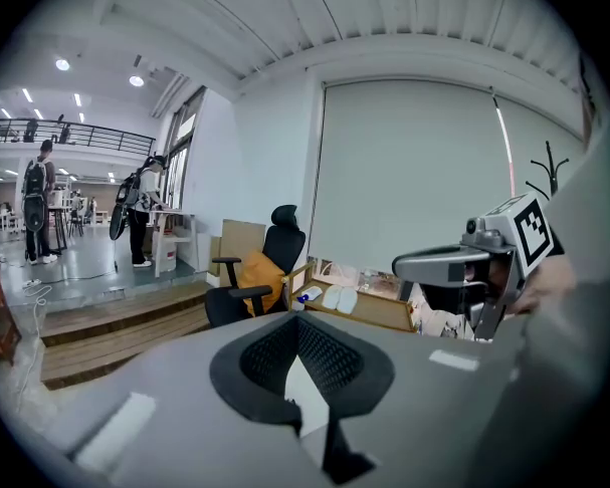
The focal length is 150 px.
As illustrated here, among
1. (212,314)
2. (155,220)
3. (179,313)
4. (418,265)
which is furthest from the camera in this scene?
(155,220)

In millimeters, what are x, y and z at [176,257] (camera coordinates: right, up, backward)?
(-2002, -234, -1920)

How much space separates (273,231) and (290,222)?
0.856 feet

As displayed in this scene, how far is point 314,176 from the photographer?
1288 mm

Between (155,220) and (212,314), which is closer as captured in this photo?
(212,314)

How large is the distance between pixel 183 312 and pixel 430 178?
2440mm

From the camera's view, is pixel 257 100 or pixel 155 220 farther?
pixel 155 220

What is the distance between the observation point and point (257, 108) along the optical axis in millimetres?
1320

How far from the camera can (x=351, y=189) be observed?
1.20 m

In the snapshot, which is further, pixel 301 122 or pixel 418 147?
pixel 301 122

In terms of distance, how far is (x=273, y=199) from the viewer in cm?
130.7

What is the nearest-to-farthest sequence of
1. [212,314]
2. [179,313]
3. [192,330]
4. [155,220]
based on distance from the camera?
[212,314] → [192,330] → [179,313] → [155,220]

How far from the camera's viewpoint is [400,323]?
62.0cm

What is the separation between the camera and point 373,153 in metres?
1.09

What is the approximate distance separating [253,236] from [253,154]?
0.87m

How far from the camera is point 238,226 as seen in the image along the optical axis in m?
1.50

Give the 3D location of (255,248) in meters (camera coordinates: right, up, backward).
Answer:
(-0.468, -0.045, -1.396)

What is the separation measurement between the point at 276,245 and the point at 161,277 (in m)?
1.46

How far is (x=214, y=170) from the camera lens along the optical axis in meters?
1.71

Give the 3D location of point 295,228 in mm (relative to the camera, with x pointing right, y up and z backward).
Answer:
(-65, 113, -1084)

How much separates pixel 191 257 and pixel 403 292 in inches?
93.90

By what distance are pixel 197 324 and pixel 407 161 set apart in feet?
7.30

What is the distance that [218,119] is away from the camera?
1.65m
